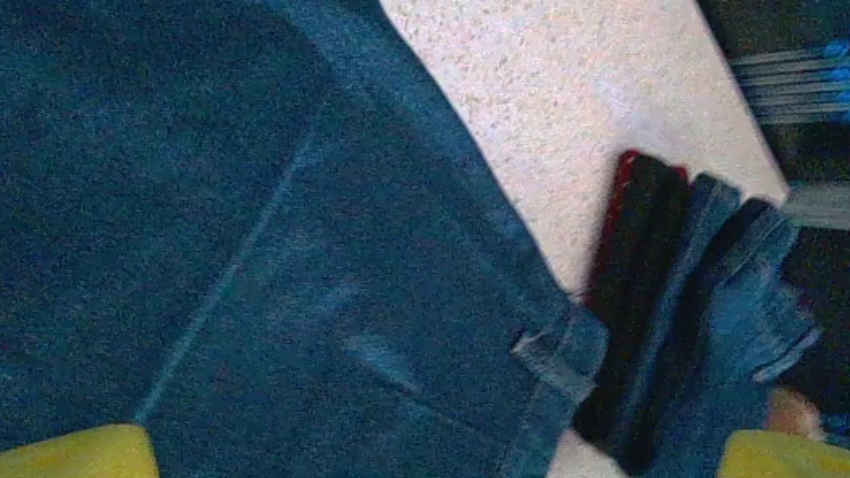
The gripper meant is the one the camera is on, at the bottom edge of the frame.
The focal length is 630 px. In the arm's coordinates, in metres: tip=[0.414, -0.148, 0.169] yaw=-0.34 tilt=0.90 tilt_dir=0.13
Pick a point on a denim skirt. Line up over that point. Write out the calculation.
Denim skirt: at (233, 299)
Where the gripper would land: (76, 307)
Gap right in the image ~ 0.052 m
Gap up in the image ~ -0.005 m
Image right, in the arm's axes = (cos(yaw), sin(yaw)) = (cos(-0.34), sin(-0.34)) = (0.943, -0.333)
Image up, in the arm's axes = (-sin(yaw), cos(yaw)) = (0.333, 0.943)
Move = gap right * image right + gap up * image up = 0.052 * (0.943, -0.333) + (-0.005) * (0.333, 0.943) = (0.047, -0.022) m
Target = tip + move = (0.414, -0.148) + (0.047, -0.022) = (0.461, -0.170) m
Distance to move = sqrt(0.047**2 + (-0.022)**2) = 0.052 m
Lined up to begin with (within 0.02 m)? 0.052 >= 0.02, so no
